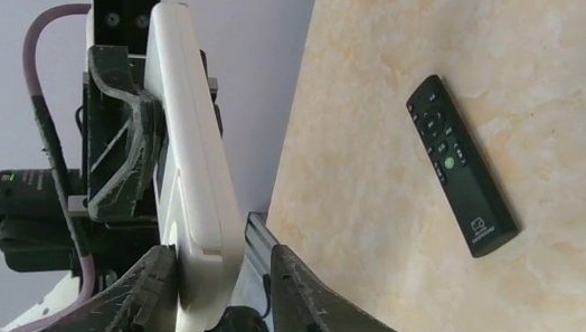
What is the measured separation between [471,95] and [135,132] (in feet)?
0.98

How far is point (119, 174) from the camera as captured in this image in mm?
193

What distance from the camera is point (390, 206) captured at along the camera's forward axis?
0.47m

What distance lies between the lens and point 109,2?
282mm

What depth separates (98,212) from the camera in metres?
0.22

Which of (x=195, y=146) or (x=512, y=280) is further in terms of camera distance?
(x=512, y=280)

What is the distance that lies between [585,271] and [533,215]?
0.05m

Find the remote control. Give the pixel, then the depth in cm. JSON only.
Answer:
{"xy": [463, 170], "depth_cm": 37.6}

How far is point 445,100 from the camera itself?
1.327 feet

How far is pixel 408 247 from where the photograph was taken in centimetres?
44.1

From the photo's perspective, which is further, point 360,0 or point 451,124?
point 360,0

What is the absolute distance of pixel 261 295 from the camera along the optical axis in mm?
706

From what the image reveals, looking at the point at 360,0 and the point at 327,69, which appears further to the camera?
the point at 327,69

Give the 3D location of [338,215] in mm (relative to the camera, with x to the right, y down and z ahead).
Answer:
(48, 55, 549)

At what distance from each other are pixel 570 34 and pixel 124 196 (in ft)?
0.96

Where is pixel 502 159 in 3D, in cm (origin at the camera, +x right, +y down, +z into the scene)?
(14.7, -0.4, 36.3)

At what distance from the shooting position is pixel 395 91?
482mm

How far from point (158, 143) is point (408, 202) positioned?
1.032ft
